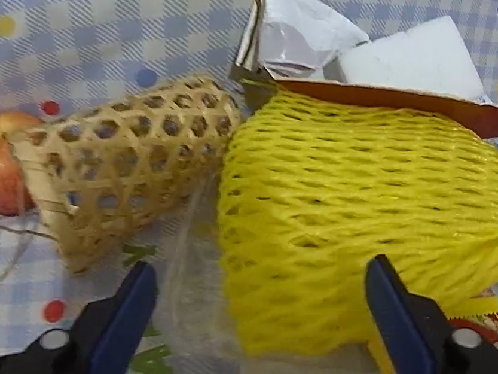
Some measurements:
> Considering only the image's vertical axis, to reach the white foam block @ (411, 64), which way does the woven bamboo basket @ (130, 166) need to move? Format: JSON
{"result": "up"}
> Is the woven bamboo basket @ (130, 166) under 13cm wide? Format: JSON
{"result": true}
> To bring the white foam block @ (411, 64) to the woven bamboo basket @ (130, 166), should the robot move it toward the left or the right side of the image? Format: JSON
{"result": "left"}
